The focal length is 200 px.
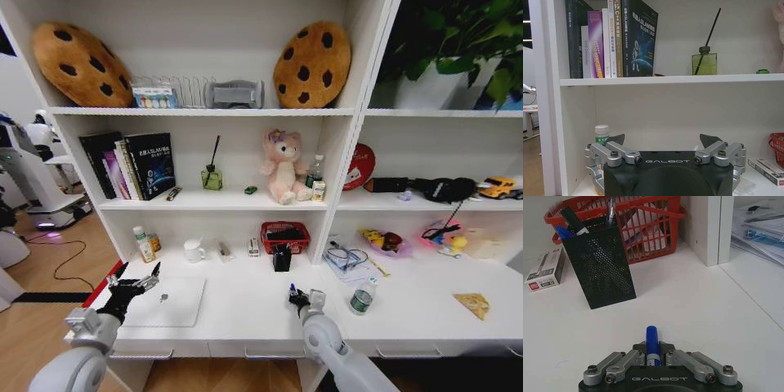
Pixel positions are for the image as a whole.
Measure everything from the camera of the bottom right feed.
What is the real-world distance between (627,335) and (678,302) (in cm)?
8.0

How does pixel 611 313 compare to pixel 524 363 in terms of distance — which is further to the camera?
pixel 611 313

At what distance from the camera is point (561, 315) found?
28.0 centimetres

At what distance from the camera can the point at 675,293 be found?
11.23 inches

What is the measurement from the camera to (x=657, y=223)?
33.6 cm

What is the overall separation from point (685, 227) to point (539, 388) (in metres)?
0.34

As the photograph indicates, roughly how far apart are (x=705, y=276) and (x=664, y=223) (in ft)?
0.36

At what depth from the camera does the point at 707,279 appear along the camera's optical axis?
303 millimetres

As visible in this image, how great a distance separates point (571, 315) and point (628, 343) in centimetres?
10.6

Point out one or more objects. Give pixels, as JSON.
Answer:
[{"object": "blue pen", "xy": [651, 343]}, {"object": "black mesh holder", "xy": [601, 264]}]

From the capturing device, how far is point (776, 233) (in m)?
0.32

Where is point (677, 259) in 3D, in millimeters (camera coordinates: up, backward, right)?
(59, -362, 41)

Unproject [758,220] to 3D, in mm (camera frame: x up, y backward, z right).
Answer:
(122, -351, 175)

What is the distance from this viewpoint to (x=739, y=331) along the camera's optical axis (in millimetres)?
217

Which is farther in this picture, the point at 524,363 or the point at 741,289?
the point at 741,289

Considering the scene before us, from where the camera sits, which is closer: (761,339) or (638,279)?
(761,339)

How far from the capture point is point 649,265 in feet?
1.19

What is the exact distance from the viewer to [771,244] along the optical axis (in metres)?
0.32
